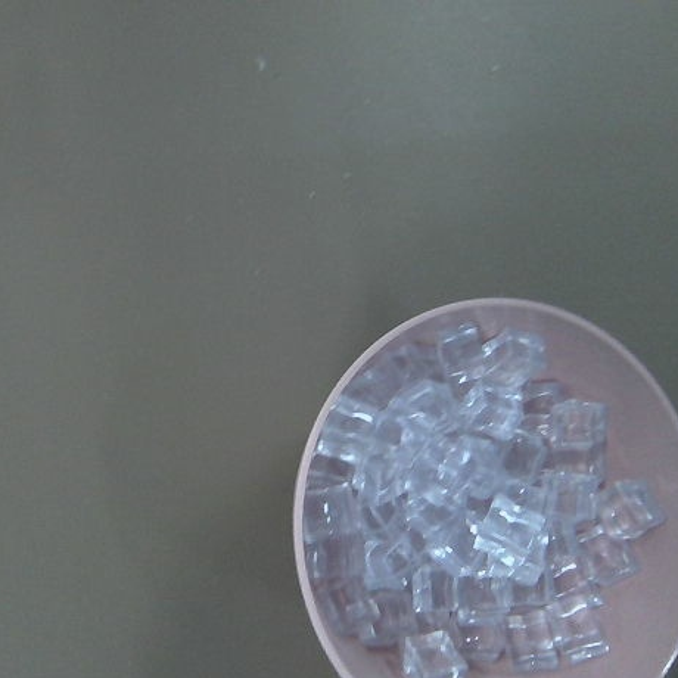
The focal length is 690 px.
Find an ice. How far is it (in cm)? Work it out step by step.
Location: (435, 669)
Endpoints: (405, 673), (465, 660)
Span in the image = √((465 - 405)² + (673 - 660)²) = 61 px
Actual span ≈ 3.2 cm
Distance from the camera = focal length × actual span / span in the image = 690 × 3.2 / 61 = 36.2 cm
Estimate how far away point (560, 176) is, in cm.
47.7
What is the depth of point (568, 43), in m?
0.501
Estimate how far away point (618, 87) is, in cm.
50.1
